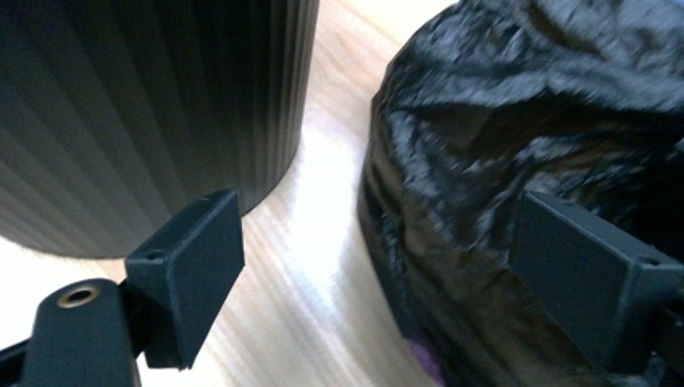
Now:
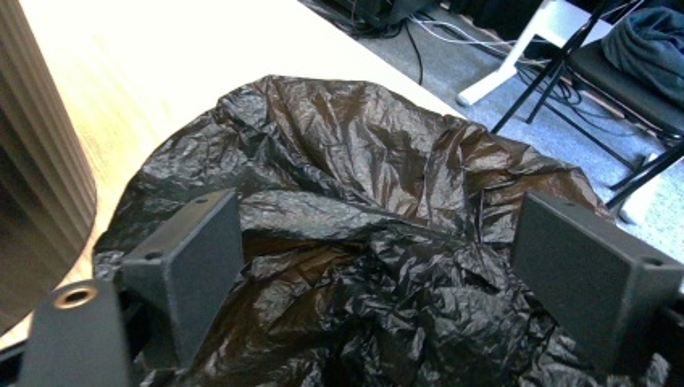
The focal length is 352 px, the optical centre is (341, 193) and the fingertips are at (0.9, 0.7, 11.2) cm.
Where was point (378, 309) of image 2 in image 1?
out of view
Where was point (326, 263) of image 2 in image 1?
[597, 159]
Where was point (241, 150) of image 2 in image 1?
[492, 43]
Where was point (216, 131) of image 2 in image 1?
[474, 18]
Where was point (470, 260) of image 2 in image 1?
out of view
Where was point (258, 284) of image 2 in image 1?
[534, 167]
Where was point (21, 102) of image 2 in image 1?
out of view
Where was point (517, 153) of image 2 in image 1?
out of view
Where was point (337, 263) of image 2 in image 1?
[613, 158]
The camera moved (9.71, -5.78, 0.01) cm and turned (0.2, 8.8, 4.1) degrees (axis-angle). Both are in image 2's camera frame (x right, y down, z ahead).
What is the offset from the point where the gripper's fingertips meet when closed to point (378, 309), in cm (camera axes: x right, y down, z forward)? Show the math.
Match in image 1: out of view, so can't triangulate
Estimated depth ≈ 14.9 cm
Right of the camera = (x - centre x) × depth / focal length = (378 - 341) × 14.9 / 352 = 1.6 cm
Down from the camera = (y - centre y) × depth / focal length = (309 - 193) × 14.9 / 352 = 4.9 cm
Offset = (right, down, depth) - fingertips = (1.6, 4.9, 14.9) - (0.9, 0.7, 11.2) = (0.7, 4.2, 3.7) cm
Would the fingertips close on that exact spot? no
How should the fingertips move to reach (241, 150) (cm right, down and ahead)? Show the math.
Match in image 1: (492, 43)
Lens distortion: small
Corrected for the turn = (492, 43) rotated by (-0.2, -8.8, -4.1) degrees = (421, 44)
Disparity in x = 421 - 241 = 180 px
Pixels from centre = 421 - 341 = 80 px
Depth = (focal length × move right - pixels from centre × move ahead) / disparity = (352 × 9.71 - 80 × 0.01) / 180 = (3417.92 - 0.8) / 180 = 3417.12 / 180 = 19.0 cm
Right of the camera = (x - centre x) × depth / focal length = (241 - 341) × 19.0 / 352 = -5.4 cm
Down from the camera = (y - centre y) × depth / focal length = (150 - 193) × 19.0 / 352 = -2.3 cm
Offset = (right, down, depth) - fingertips = (-5.4, -2.3, 19.0) - (0.9, 0.7, 11.2) = (-6.3, -3.0, 7.8) cm
Would the fingertips close on that exact spot? no
